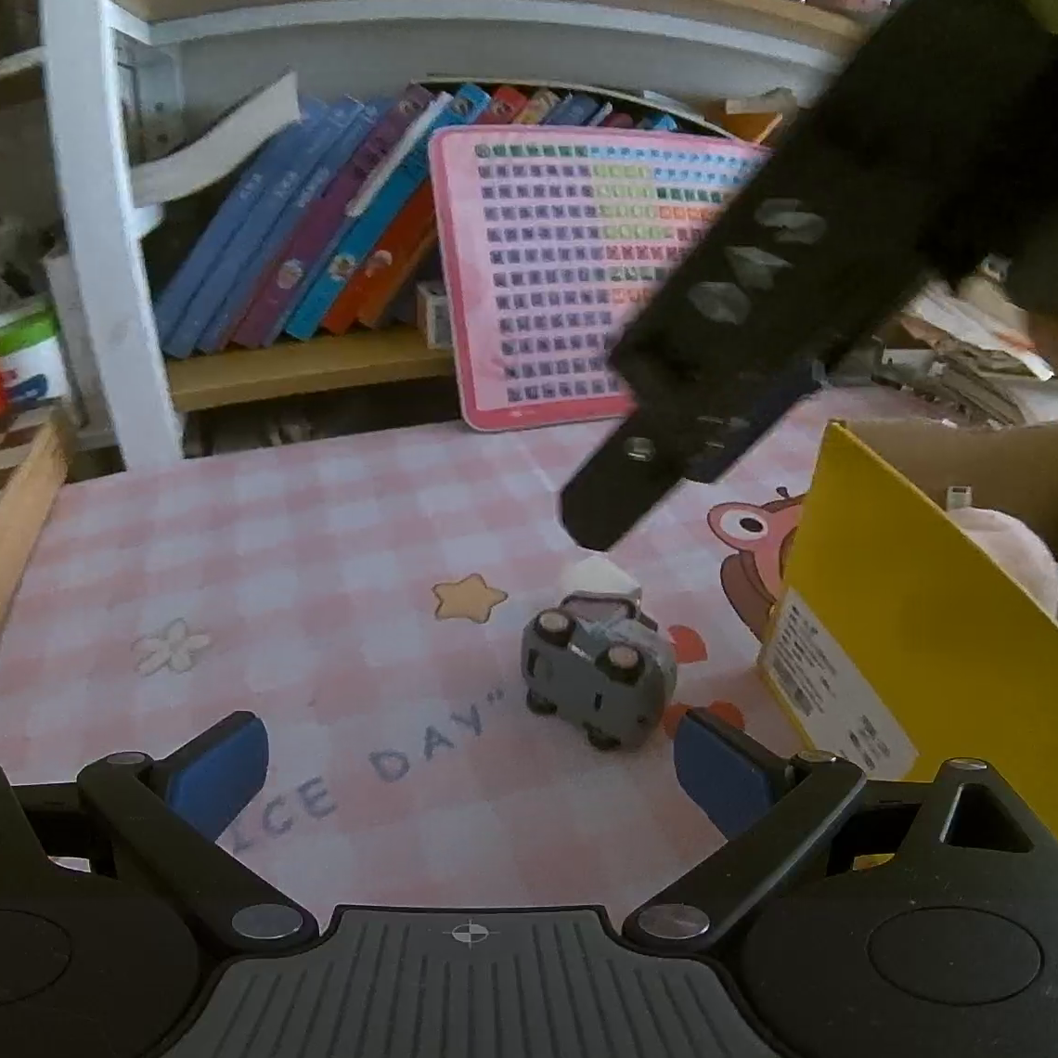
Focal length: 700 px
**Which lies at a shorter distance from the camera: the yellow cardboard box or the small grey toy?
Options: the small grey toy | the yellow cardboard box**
the yellow cardboard box

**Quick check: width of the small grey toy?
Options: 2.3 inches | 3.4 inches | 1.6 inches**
2.3 inches

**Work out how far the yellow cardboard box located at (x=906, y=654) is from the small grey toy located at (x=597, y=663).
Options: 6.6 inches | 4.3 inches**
4.3 inches

